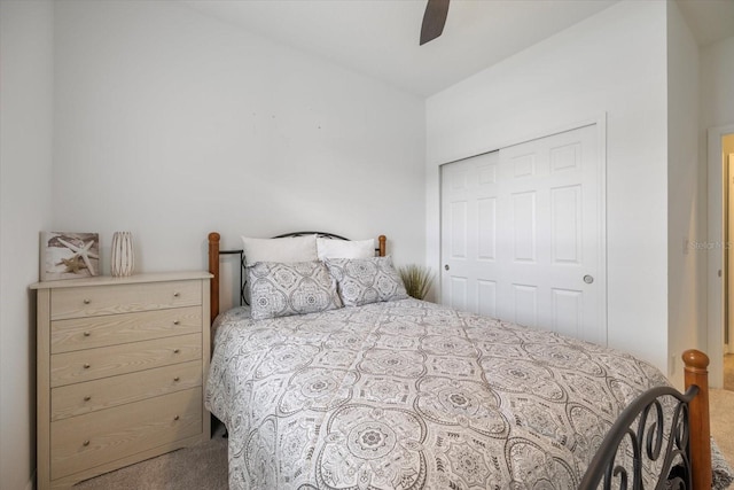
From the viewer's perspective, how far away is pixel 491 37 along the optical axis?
2512mm

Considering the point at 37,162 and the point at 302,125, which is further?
the point at 302,125

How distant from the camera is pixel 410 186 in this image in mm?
3434

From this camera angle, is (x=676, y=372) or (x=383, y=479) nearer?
(x=383, y=479)

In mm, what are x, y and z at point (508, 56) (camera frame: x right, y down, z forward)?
(1221, -1621, 2770)

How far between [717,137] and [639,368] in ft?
8.24

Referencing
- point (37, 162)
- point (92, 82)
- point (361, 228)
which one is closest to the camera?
point (37, 162)

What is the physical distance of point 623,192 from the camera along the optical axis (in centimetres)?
215

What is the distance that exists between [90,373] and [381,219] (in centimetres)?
238

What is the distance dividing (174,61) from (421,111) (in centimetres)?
235

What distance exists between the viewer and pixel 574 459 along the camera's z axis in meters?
0.82

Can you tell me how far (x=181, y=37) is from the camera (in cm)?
219

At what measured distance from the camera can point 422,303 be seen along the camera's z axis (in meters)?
2.36

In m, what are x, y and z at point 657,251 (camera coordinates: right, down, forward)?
(1.81, 0.04, 2.00)

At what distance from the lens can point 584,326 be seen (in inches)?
93.0

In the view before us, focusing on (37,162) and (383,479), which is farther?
(37,162)

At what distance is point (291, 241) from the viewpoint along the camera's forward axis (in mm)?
2391

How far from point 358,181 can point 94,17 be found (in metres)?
2.05

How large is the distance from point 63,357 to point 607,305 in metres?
3.19

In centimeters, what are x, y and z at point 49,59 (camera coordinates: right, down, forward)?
(-172, -101, 175)

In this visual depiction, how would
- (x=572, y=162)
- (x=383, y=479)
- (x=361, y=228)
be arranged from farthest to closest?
(x=361, y=228) → (x=572, y=162) → (x=383, y=479)

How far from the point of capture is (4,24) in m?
1.21

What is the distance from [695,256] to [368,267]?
2.48m
